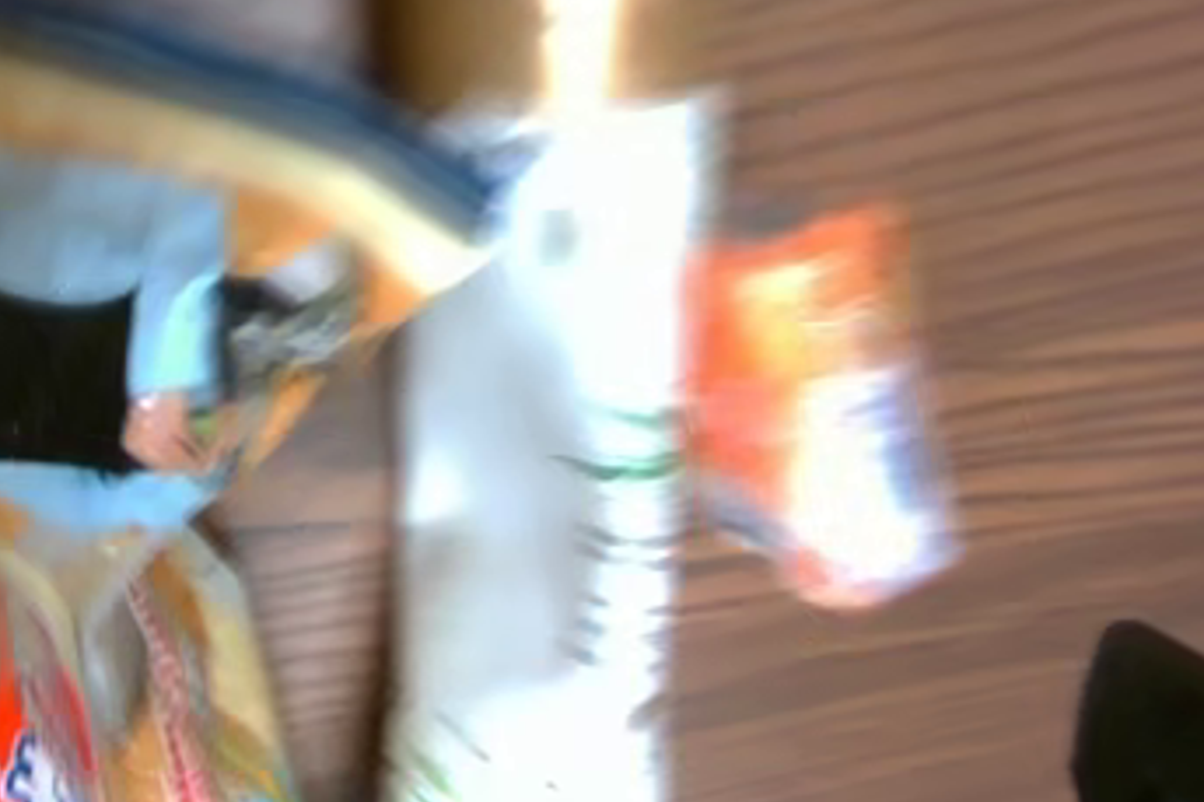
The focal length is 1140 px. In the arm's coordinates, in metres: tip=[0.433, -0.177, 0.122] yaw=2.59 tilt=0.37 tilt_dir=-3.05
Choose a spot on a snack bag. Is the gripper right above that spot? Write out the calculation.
Snack bag: pixel (54, 225)
Where the gripper would land: (308, 397)
Gap right in the picture ≈ -0.033 m
Gap up in the picture ≈ 0.028 m
Picture right, in the arm's axes = (cos(yaw), sin(yaw)) = (cos(2.59), sin(2.59)) = (-0.852, 0.524)
Picture up, in the arm's axes = (-sin(yaw), cos(yaw)) = (-0.524, -0.852)
Move = gap right * picture right + gap up * picture up = -0.033 * (-0.852, 0.524) + 0.028 * (-0.524, -0.852) = (0.013, -0.041) m
New position = tip + move = (0.433, -0.177) + (0.013, -0.041) = (0.446, -0.218) m
Length of the move = sqrt(0.013^2 + (-0.041)^2) = 0.043 m
Lined up (within 0.02 m)? 0.043 >= 0.02, so no
